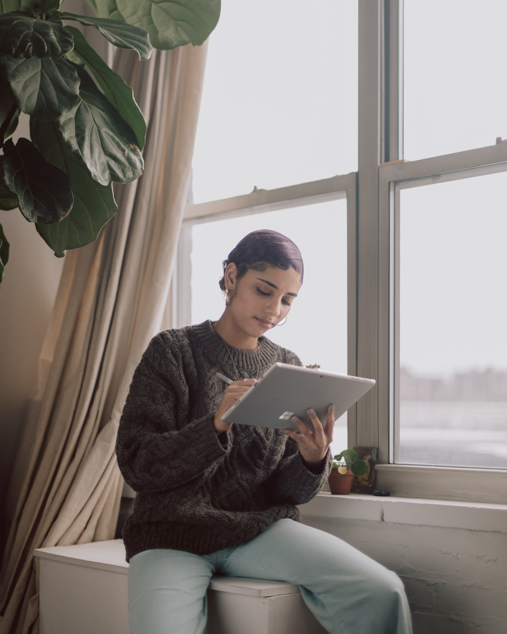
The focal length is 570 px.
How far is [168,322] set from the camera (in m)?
2.20

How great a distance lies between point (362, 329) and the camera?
174cm

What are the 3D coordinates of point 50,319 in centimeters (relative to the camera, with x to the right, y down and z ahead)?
(-74, 1, 207)

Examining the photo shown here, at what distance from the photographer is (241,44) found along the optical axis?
218 centimetres

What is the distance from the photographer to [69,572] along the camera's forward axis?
1501 millimetres

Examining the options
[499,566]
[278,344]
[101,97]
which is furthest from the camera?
[278,344]

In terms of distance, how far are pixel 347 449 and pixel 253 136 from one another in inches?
46.5

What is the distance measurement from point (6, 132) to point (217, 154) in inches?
44.2

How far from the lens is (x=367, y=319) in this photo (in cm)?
173

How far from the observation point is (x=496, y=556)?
4.45 ft

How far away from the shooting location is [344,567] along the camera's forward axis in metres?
1.17

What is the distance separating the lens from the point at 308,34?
2.00 meters

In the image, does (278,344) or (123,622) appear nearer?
(123,622)

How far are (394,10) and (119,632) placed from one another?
193 cm

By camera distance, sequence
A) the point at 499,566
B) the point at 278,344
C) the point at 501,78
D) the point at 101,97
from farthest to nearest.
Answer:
the point at 278,344
the point at 501,78
the point at 499,566
the point at 101,97

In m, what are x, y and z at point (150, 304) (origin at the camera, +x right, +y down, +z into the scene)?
(-0.34, -0.04, 1.92)

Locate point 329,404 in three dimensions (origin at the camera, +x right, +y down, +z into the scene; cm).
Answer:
(16, 19, 121)

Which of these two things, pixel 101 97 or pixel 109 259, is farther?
pixel 109 259

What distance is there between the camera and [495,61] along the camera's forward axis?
5.41ft

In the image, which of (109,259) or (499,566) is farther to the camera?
(109,259)

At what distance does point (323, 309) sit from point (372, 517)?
66 cm

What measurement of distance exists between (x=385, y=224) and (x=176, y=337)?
0.76m

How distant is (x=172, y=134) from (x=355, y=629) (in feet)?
5.43
